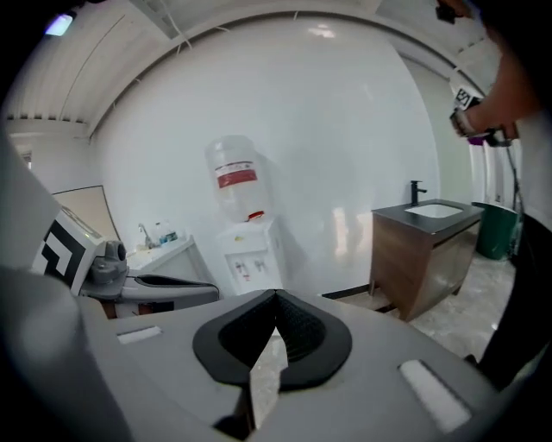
depth from camera for the dispenser @ x=248, y=258
Tell me briefly.
650 mm or so.

Pixel x=209, y=207 and pixel x=266, y=259: distance? Answer in a sentence.
I'd say 554 mm.

